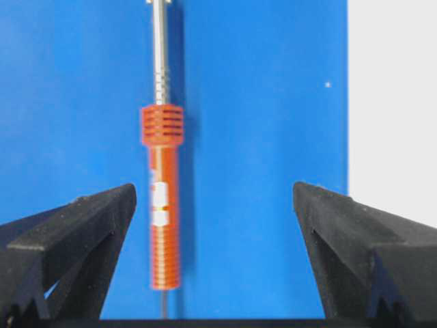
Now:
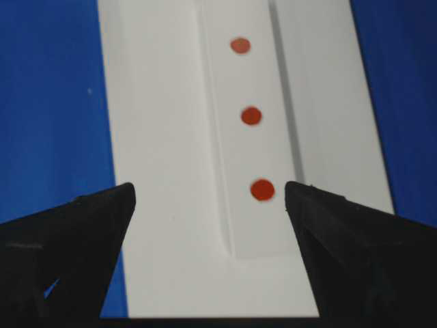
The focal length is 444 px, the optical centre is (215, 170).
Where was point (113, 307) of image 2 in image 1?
out of view
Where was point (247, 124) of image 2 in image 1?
out of view
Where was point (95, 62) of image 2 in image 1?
[336, 48]
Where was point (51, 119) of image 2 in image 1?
[279, 119]
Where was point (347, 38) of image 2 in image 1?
out of view
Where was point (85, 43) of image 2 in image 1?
[327, 21]
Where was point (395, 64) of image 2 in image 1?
out of view
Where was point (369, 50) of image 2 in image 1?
out of view
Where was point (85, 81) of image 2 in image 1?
[322, 73]
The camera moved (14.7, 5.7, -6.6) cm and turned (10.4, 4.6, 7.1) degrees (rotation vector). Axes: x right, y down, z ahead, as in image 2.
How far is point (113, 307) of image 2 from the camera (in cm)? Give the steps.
Match in image 1: out of view, so can't triangulate
Depth ≈ 32.7 cm
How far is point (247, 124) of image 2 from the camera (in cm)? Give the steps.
Match in image 1: out of view, so can't triangulate
Depth ≈ 36.2 cm
